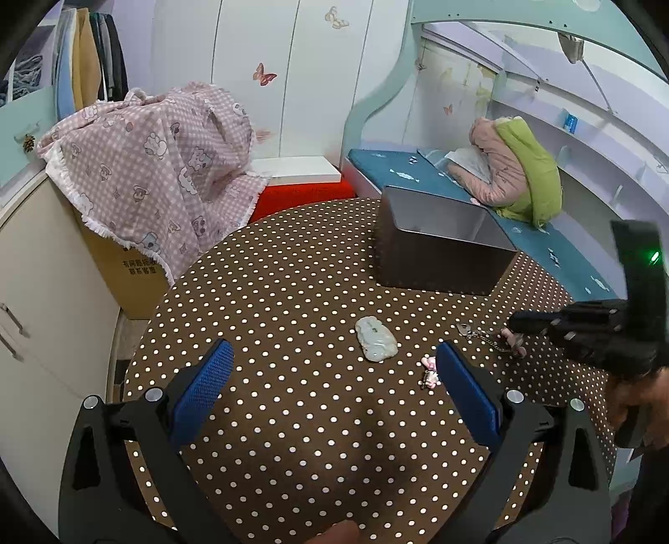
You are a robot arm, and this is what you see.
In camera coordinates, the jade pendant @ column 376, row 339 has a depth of 0.198 m.
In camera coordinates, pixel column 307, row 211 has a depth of 0.343 m.
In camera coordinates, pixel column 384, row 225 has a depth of 0.251 m.
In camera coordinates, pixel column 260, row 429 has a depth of 0.141 m.
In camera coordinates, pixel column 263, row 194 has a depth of 1.132 m.
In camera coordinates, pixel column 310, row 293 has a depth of 0.236 m.
